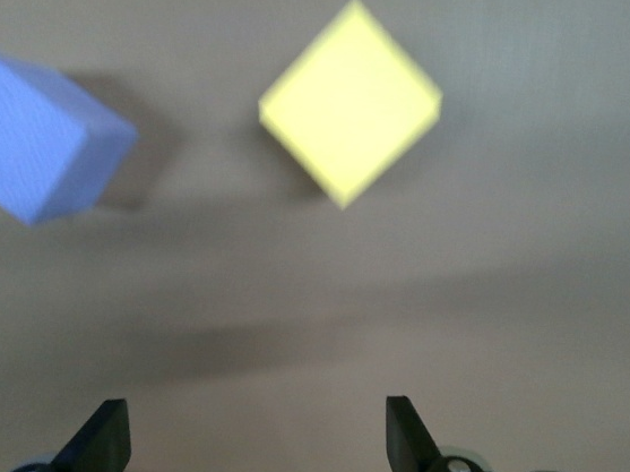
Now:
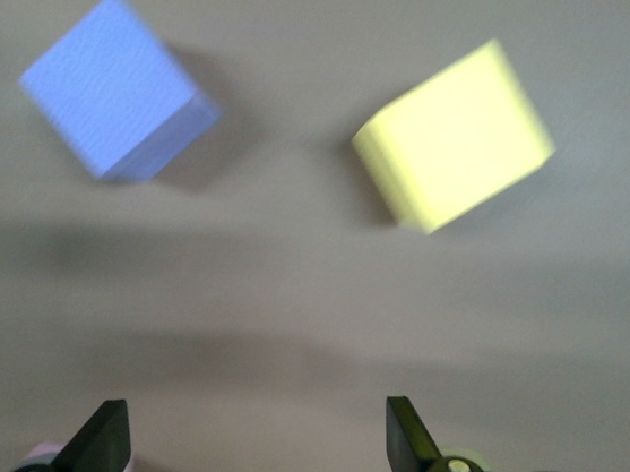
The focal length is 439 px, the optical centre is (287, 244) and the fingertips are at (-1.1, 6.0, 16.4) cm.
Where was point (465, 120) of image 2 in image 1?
[348, 87]
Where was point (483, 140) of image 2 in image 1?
[370, 103]
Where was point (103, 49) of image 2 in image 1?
out of view
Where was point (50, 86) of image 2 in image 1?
out of view
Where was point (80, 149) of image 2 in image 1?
[3, 205]
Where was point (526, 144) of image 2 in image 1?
[413, 95]
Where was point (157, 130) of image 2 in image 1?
[67, 169]
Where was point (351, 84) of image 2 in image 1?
[252, 66]
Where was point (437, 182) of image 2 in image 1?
[337, 154]
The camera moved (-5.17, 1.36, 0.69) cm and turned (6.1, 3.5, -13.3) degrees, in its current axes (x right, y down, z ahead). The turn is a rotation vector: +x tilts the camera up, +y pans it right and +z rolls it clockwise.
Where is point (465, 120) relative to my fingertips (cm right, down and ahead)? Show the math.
Match in image 1: (348, 87)
Lens distortion: small
Without the rotation = (348, 87) rotated by (-6.1, -3.5, 13.3) degrees = (347, 153)
Parallax in x = 347 − 465 = -118 px
Pixels from centre = 347 − 287 = 60 px
Depth = (focal length × move right − pixels from centre × move ahead) ÷ parallax = (439 × (-5.17) − 60 × 0.69) ÷ (-118) = (-2269.63 − 41.4) ÷ (-118) = -2311.03 ÷ (-118) = 19.6 cm
Right of the camera = (x − centre x) × depth ÷ focal length = (465 − 287) × 19.6 ÷ 439 = 7.9 cm
Down from the camera = (y − centre y) × depth ÷ focal length = (120 − 244) × 19.6 ÷ 439 = -5.5 cm
From the fingertips = (right, down, depth) − fingertips = (7.9, -5.5, 19.6) − (-1.1, 6.0, 16.4) = (9.0, -11.5, 3.2) cm
Between the fingers? no
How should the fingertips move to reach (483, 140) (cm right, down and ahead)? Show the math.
Match in image 1: (370, 103)
Lens distortion: small
Without the rotation = (370, 103) rotated by (-6.1, -3.5, 13.3) degrees = (365, 173)
Parallax in x = 365 − 483 = -118 px
Pixels from centre = 365 − 287 = 78 px
Depth = (focal length × move right − pixels from centre × move ahead) ÷ parallax = (439 × (-5.17) − 78 × 0.69) ÷ (-118) = (-2269.63 − 53.82) ÷ (-118) = -2323.45 ÷ (-118) = 19.7 cm
Right of the camera = (x − centre x) × depth ÷ focal length = (483 − 287) × 19.7 ÷ 439 = 8.8 cm
Down from the camera = (y − centre y) × depth ÷ focal length = (140 − 244) × 19.7 ÷ 439 = -4.7 cm
From the fingertips = (right, down, depth) − fingertips = (8.8, -4.7, 19.7) − (-1.1, 6.0, 16.4) = (9.9, -10.7, 3.3) cm
Between the fingers? no
